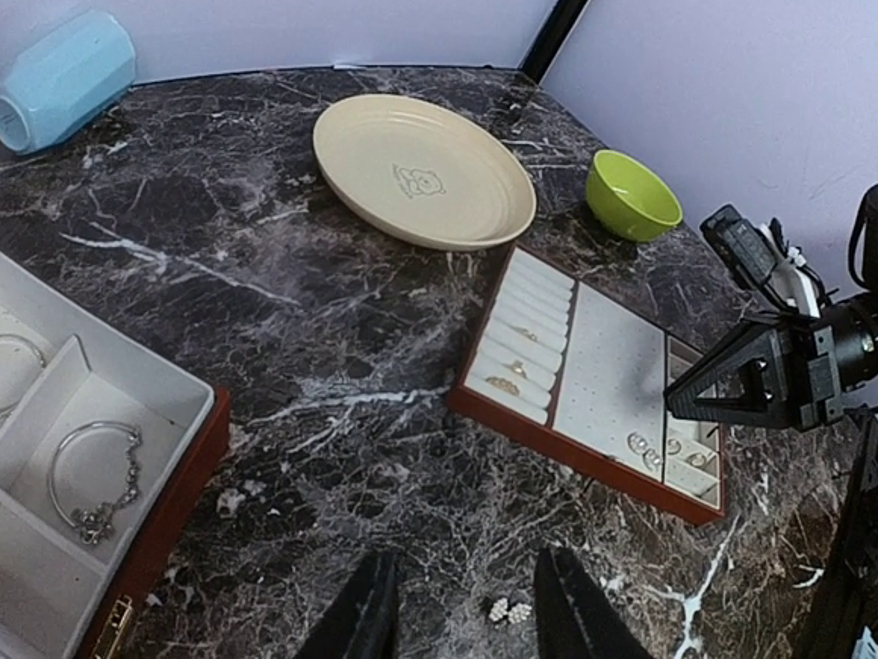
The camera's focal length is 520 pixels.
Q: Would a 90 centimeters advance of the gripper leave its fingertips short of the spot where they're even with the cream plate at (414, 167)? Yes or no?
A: no
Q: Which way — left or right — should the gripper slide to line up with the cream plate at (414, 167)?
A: left
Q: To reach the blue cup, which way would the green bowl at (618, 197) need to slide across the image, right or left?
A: left
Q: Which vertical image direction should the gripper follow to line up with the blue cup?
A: up
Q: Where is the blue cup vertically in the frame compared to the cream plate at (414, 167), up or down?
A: up
